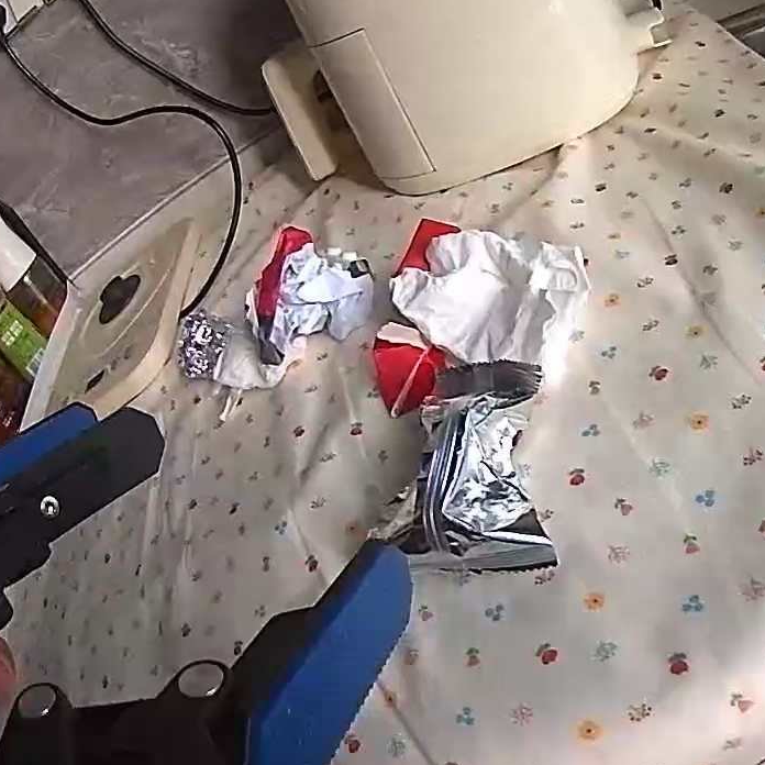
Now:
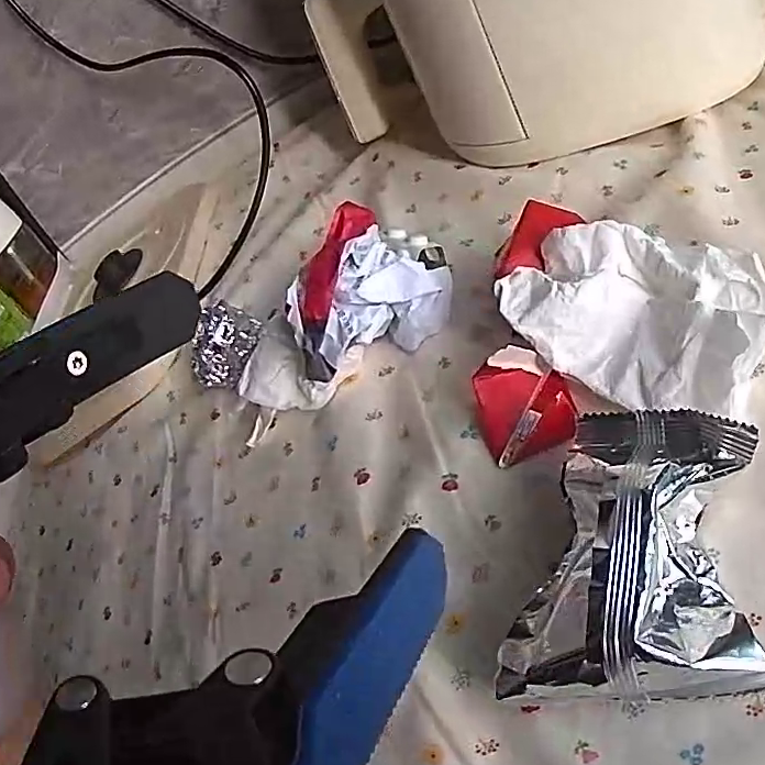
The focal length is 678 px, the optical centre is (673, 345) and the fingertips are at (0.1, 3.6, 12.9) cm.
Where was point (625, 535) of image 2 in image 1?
[446, 444]
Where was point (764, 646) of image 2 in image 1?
[548, 532]
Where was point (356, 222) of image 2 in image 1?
[295, 241]
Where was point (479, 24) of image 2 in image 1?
[388, 84]
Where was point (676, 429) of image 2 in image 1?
[498, 375]
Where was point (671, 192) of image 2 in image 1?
[534, 206]
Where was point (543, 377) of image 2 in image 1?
[425, 350]
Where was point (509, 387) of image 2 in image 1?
[399, 357]
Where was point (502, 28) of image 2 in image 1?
[407, 85]
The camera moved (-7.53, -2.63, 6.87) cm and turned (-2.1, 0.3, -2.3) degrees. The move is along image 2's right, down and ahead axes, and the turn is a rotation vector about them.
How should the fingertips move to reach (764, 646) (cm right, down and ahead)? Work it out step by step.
Match in image 1: (548, 532)
Lens distortion: large, but it mostly cancels out here
With the camera's turn undone = (548, 532) rotated by (2.1, -0.3, 2.3) degrees = (539, 501)
Shift in x = 539 - 764 = -225 px
Pixels from centre = 539 - 673 = -134 px
Depth = (focal length · move right - pixels from centre · move ahead) / shift = (678 · (-7.53) - (-134) · 6.87) / (-225) = (-5105.34 - (-920.58)) / (-225) = -4184.76 / (-225) = 18.6 cm
Right of the camera ≈ 2.7 cm
Down from the camera ≈ 8.9 cm
Offset = (right, down, depth) - fingertips = (2.7, 8.9, 18.6) - (0.1, 3.6, 12.9) = (2.6, 5.3, 5.7) cm
Between the fingers? no
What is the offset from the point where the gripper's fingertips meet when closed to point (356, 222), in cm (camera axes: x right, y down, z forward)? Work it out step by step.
Match in image 1: (295, 241)
Lens distortion: too large to triangulate
Depth ≈ 25.8 cm
Right of the camera ≈ -13.2 cm
Down from the camera ≈ -5.2 cm
Offset = (right, down, depth) - fingertips = (-13.2, -5.2, 25.8) - (0.1, 3.6, 12.9) = (-13.3, -8.8, 12.9) cm
Between the fingers? no
